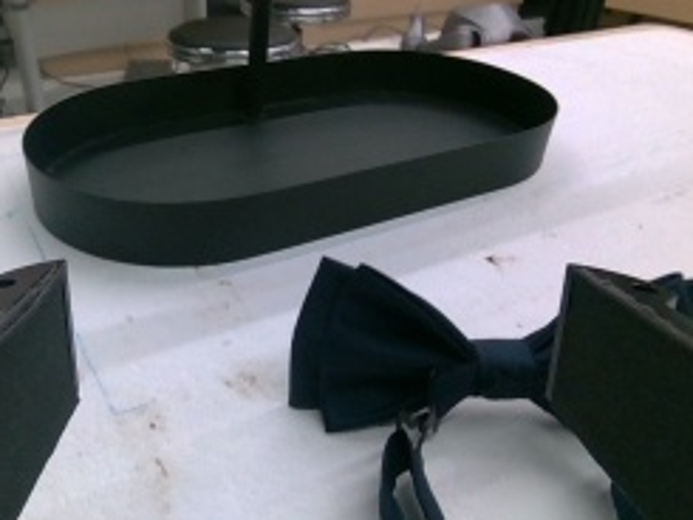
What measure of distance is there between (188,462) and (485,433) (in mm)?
89

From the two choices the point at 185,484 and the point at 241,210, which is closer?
the point at 185,484

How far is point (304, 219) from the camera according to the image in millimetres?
263

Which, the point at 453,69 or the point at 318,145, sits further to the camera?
the point at 453,69

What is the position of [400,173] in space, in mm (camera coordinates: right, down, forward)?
(23, -39, 282)

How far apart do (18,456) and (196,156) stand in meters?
0.28

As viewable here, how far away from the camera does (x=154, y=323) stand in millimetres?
216

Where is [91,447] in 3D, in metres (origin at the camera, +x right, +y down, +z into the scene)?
(-0.073, 0.054, 0.168)

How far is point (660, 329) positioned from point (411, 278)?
174mm

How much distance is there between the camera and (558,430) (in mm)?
196

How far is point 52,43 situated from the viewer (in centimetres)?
165.0

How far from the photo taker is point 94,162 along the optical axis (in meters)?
0.32

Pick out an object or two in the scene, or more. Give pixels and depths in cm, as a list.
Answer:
- bow (388, 351): 18.3 cm

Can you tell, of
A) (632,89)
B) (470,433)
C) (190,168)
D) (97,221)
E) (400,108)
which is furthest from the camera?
(632,89)

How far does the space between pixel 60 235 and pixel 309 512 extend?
0.16 m

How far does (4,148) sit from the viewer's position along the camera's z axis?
326 mm

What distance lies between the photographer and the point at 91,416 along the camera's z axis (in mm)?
176

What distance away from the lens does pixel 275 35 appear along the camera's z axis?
1.45m
